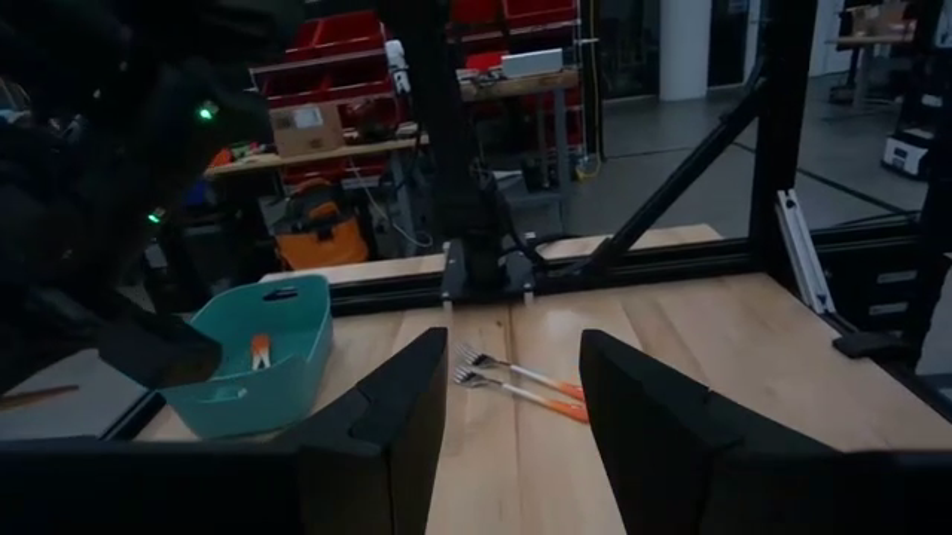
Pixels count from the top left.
gripper has to go left to reach the teal bin at (249, 400)? True or false?
True.
how far in front of the tool tip is the teal bin at (249, 400), along the approach
(in m)
0.274 metres.
Say how far the tool tip is from the orange-handled fork at (478, 358). (in m)
0.421 metres.
